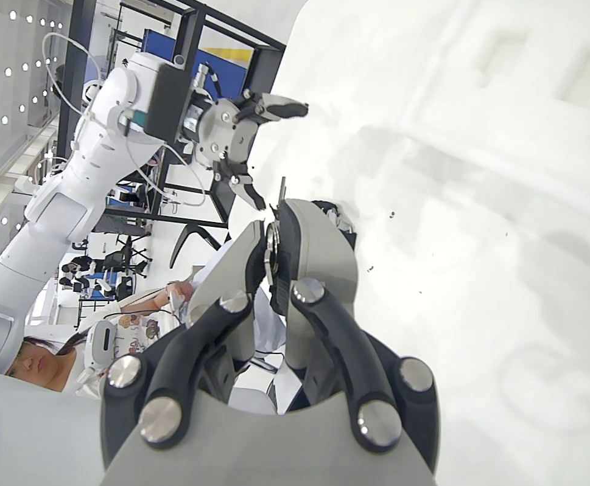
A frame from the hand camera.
Can you tell me whether pixel (x=2, y=442) or the key near (x=271, y=244) is closer to the camera?
The key near (x=271, y=244).
how far away is pixel (x=80, y=290) from the camera in this shot
442.2 cm.
Give me the range from the camera to pixel (x=480, y=112).
28.4 cm.
Ranking pixel (x=539, y=344) and pixel (x=328, y=239) by distance from the camera, which comes out farther?
Pixel (x=539, y=344).
What's the depth to pixel (x=120, y=162)?
39.2 cm.
Find the depth of pixel (x=172, y=26).
423.4 cm.
Tell me how far it is between the key near (x=271, y=244) and pixel (x=80, y=290).
557.3 cm.
how far pixel (x=539, y=344) from pixel (x=328, y=239)
28.6 cm.
